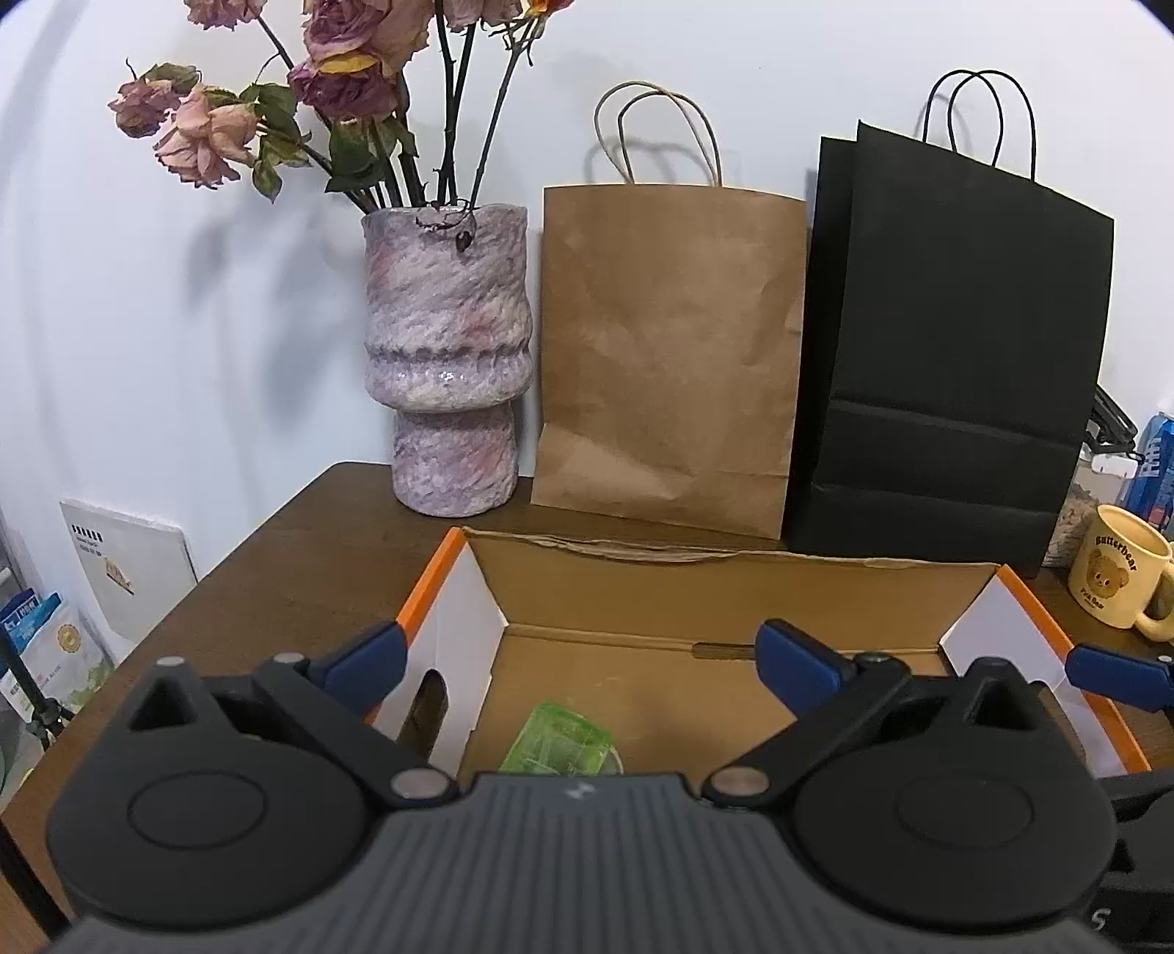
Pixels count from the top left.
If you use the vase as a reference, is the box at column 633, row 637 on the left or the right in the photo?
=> right
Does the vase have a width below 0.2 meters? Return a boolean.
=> true
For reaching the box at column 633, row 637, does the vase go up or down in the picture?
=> down
